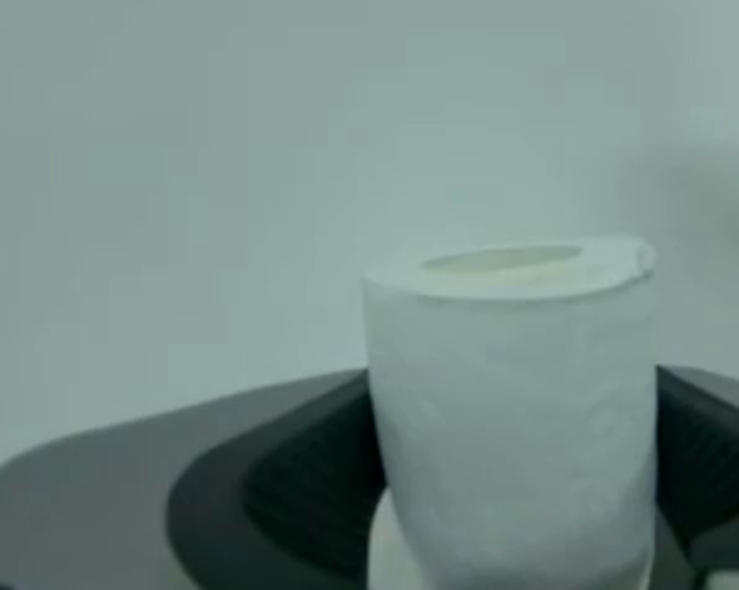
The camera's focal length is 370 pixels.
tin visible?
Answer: no
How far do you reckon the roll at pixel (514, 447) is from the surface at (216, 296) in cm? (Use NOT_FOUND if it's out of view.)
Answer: They're about 15.3cm apart.
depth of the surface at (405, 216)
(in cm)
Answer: The surface at (405, 216) sits about 17.6cm away.
